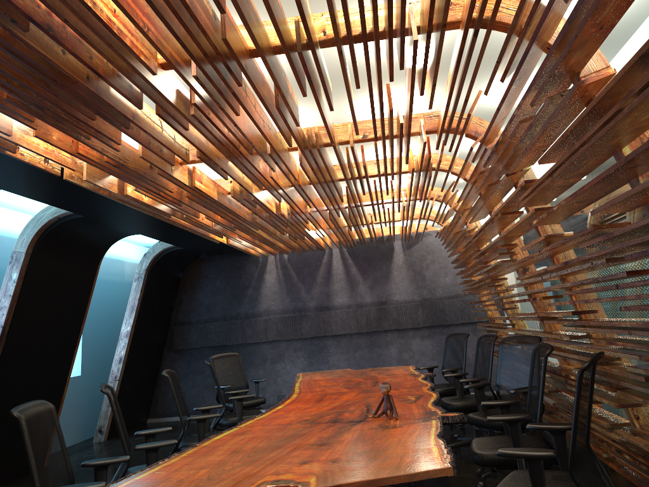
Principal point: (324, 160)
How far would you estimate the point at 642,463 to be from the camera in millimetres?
3854

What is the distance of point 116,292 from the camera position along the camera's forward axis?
1112 centimetres

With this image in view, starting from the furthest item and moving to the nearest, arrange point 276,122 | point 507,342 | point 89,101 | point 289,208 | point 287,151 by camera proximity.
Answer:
point 289,208 → point 507,342 → point 287,151 → point 276,122 → point 89,101

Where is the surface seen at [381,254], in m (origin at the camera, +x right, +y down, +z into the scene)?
(1.13, 1.87, 11.00)

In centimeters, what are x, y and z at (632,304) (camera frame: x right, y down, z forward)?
(302, 141, 544)

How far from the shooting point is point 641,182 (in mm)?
2790

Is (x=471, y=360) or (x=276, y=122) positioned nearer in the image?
(x=276, y=122)

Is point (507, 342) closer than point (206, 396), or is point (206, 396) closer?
point (507, 342)

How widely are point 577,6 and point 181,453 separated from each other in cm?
337

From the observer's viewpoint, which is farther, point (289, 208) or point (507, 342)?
point (289, 208)

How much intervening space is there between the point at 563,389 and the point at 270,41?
431 cm

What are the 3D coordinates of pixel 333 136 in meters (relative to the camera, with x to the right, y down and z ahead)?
(0.08, -0.20, 4.62)

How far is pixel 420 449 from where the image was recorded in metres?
3.01

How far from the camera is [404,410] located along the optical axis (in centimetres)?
430

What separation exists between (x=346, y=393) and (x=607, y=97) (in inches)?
169

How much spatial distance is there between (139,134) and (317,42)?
167 centimetres

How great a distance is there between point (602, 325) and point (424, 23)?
88.1 inches

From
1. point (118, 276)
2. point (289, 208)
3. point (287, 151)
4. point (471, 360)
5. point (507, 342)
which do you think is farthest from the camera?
point (118, 276)

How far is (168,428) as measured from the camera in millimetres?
4574

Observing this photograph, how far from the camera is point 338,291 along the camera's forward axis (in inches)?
429

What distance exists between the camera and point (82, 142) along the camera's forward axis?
398cm

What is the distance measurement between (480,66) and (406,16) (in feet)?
6.39

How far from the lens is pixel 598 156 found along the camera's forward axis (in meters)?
2.94
